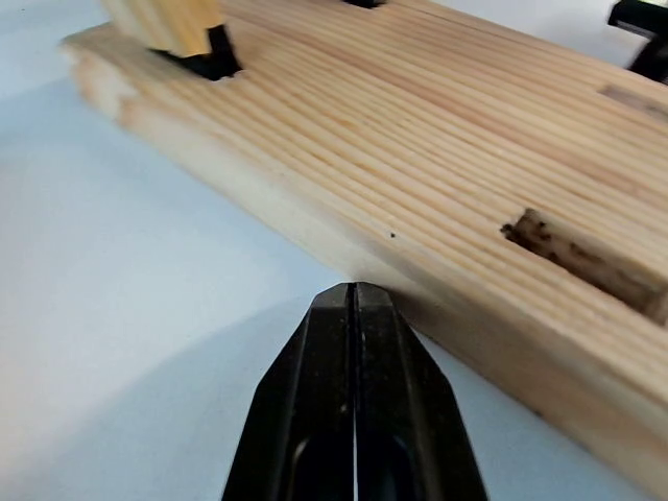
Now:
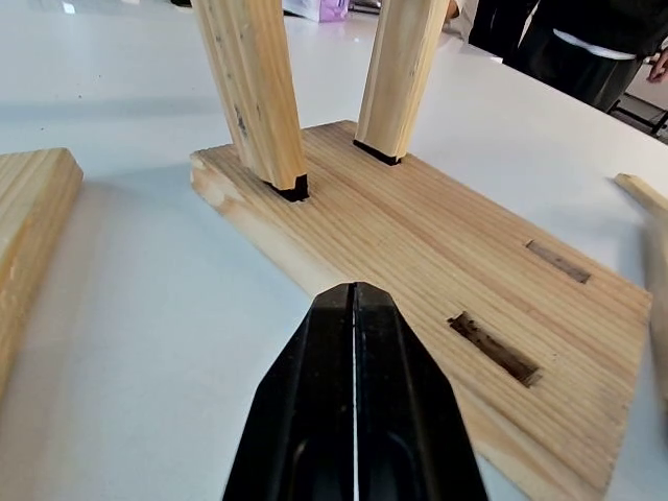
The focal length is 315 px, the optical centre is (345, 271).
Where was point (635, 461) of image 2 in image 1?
out of view
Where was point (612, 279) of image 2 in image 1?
out of view
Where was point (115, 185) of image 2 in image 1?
out of view
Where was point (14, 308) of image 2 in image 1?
out of view
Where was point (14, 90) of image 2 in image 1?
out of view
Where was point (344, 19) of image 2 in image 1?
out of view
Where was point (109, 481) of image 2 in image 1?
out of view
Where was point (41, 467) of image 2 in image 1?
out of view
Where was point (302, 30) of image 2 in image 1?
out of view
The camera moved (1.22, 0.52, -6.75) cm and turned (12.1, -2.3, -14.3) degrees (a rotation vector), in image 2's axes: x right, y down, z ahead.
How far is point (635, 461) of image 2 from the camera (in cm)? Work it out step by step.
Same point in image 1: out of view, so can't triangulate
Depth by eye ≈ 13.3 cm
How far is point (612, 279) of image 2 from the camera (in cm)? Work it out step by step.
Same point in image 1: out of view, so can't triangulate
Depth by eye ≈ 17.4 cm
